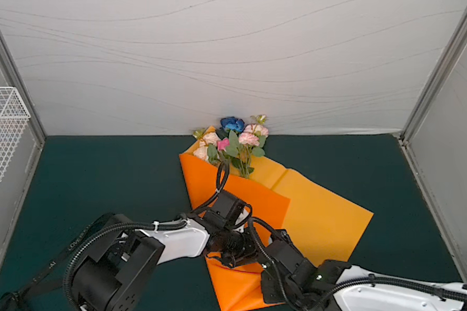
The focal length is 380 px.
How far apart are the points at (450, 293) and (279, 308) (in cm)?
44.4
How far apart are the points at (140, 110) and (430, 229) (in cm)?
89.2
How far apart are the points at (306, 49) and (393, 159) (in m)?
0.47
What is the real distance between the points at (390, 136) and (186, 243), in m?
0.92
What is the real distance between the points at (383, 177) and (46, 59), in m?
1.02
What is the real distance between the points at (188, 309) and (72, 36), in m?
0.74
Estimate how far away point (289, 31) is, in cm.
98.5
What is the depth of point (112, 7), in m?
0.94
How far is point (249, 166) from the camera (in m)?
1.15
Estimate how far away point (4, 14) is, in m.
0.95
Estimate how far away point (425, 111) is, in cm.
117.3
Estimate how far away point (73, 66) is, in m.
1.06
